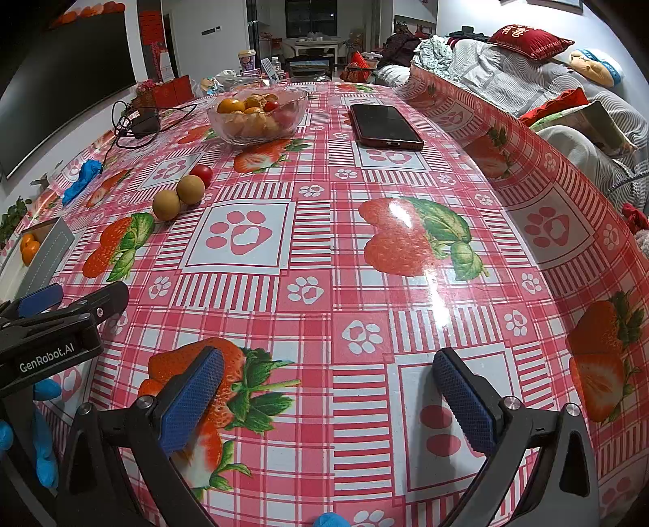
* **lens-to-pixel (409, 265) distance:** 14.4 cm
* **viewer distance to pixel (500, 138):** 20.4 cm
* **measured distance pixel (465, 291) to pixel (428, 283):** 2.4 cm
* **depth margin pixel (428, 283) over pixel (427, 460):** 5.6 cm
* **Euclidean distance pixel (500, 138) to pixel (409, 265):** 22.4 cm
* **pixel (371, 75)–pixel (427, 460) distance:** 260.2 cm
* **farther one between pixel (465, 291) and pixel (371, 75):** Pixel (371, 75)
